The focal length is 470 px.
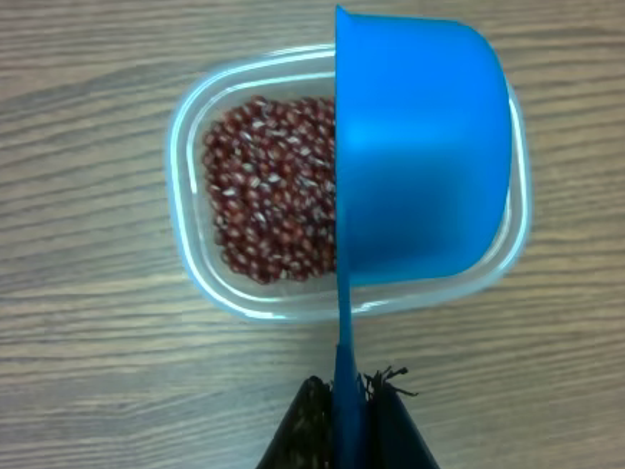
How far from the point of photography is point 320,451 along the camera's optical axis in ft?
0.238

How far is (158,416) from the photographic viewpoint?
0.284m

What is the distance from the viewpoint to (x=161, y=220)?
10.93 inches

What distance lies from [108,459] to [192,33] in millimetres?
253

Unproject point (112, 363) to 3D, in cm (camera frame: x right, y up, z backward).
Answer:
(-11.5, -7.5, -28.2)

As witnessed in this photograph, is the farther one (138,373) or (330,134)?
(138,373)

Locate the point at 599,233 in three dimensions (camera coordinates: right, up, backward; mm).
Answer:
(184, 1, -278)

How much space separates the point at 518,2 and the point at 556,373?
23.4 centimetres

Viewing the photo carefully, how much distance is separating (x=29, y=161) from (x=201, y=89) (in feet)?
0.439

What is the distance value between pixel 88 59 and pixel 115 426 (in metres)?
0.211

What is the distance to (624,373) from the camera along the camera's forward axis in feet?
0.930

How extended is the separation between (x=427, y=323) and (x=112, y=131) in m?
0.216

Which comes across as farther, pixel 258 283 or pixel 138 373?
pixel 138 373

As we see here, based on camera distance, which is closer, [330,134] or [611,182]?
[330,134]

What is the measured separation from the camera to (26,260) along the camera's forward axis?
0.279 meters

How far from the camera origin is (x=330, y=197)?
0.226 metres

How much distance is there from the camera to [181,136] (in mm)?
204

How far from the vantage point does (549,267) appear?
0.280 m

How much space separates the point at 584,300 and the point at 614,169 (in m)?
0.086

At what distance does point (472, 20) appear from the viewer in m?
0.271

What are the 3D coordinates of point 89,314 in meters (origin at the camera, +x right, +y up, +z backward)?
(-0.127, -0.046, -0.281)
